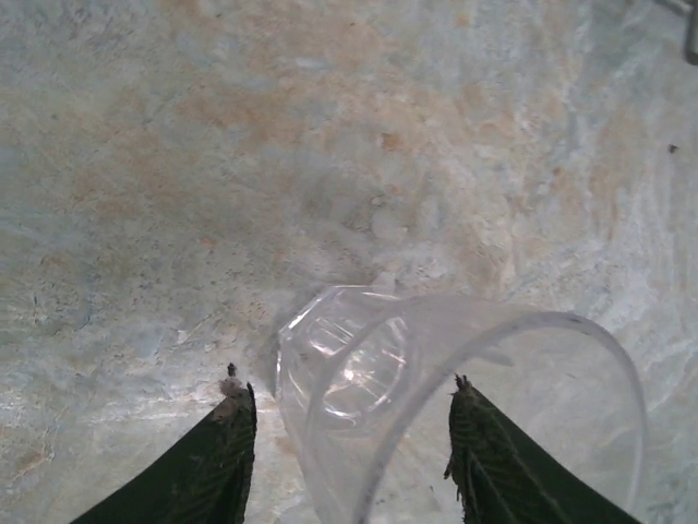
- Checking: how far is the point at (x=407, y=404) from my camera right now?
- Approximately 0.182 metres.
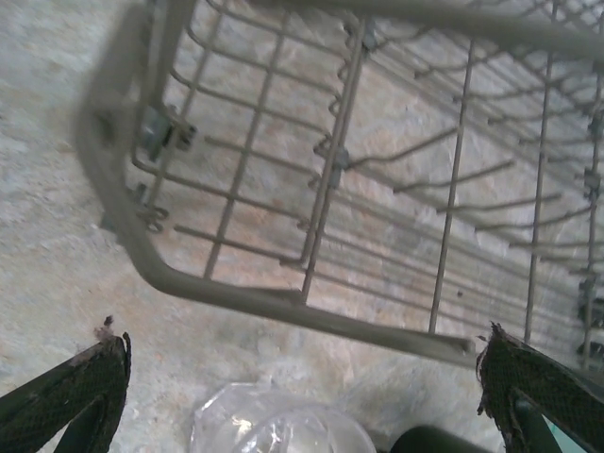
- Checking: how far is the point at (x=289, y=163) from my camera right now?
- Approximately 0.268 metres.
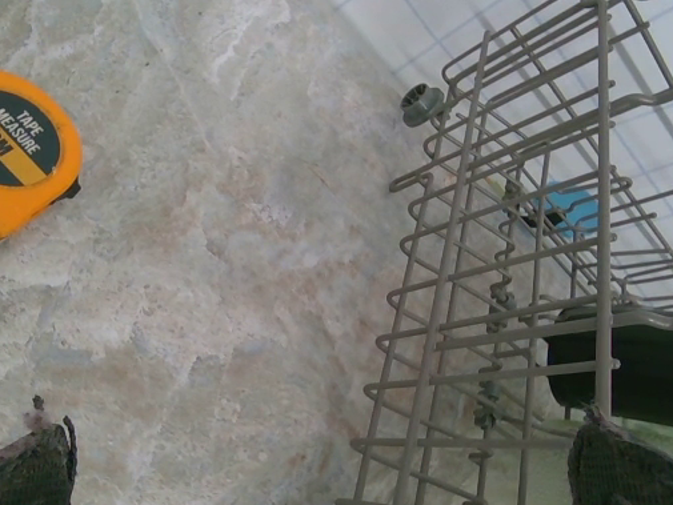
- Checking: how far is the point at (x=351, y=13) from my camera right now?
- Approximately 0.448 metres.
